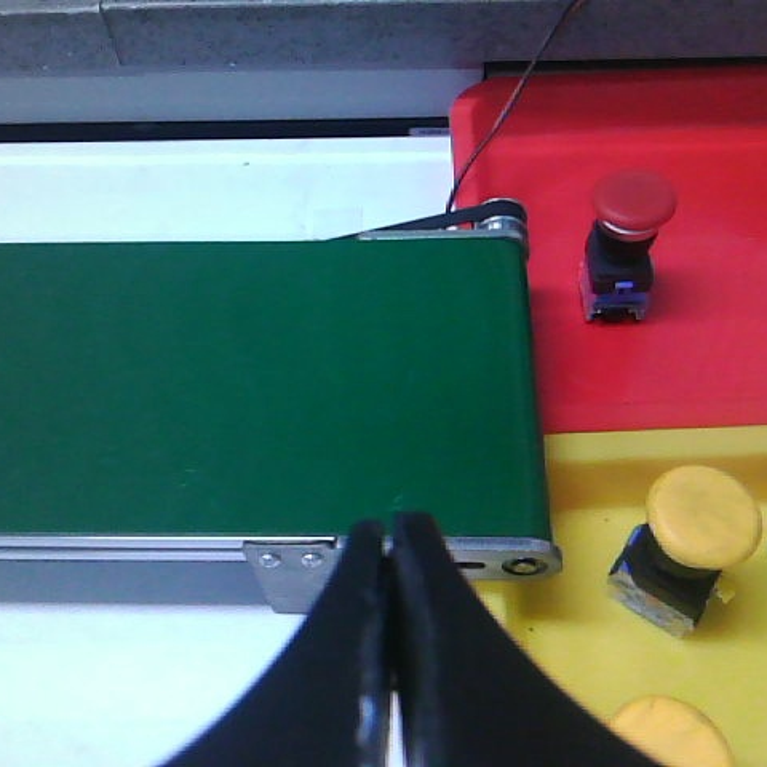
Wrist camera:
<question>please estimate depth for the yellow button at (665, 727)
Give it in centimetres. Round it. Digits only.</question>
<answer>23</answer>
<question>In the real world, how wide is the red button at (636, 200)? Give it in centimetres. Round it. Digits only.</question>
<answer>4</answer>
